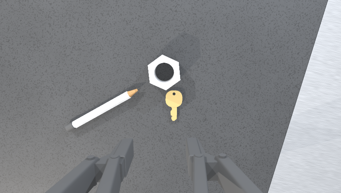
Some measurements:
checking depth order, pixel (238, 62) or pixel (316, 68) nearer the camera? pixel (238, 62)
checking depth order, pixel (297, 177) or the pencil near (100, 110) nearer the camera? the pencil near (100, 110)
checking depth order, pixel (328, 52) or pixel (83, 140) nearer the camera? pixel (83, 140)
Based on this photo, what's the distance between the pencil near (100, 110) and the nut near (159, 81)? 89 mm
